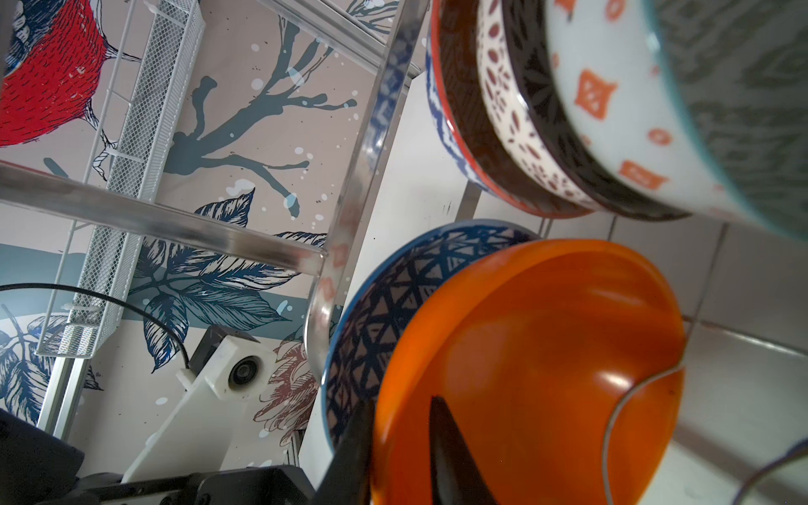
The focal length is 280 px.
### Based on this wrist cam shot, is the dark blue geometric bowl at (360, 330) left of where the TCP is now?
yes

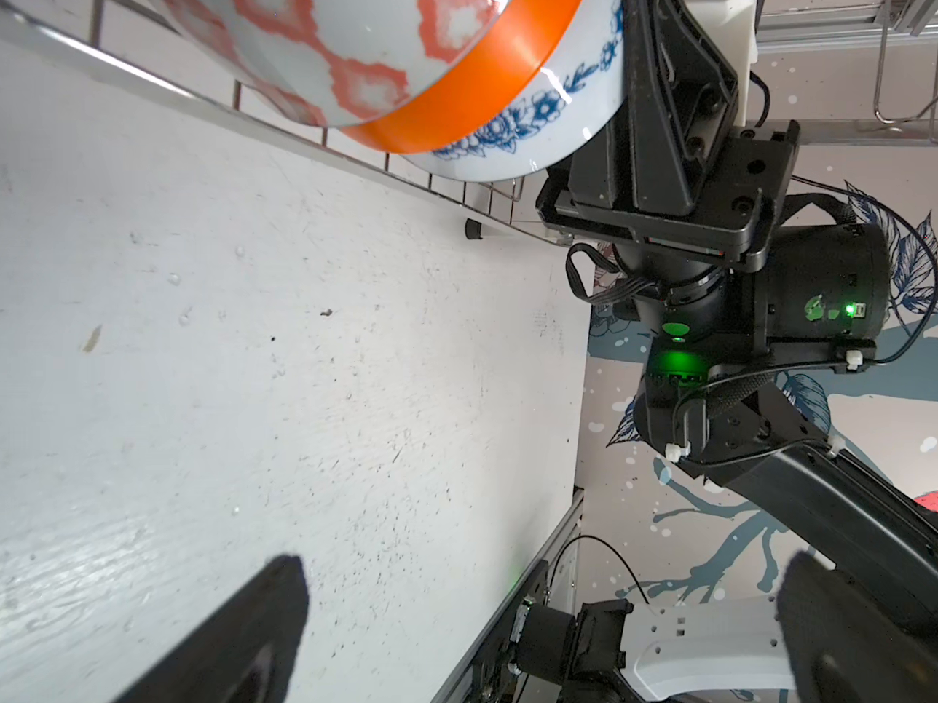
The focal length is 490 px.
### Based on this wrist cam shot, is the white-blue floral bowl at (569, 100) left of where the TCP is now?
no

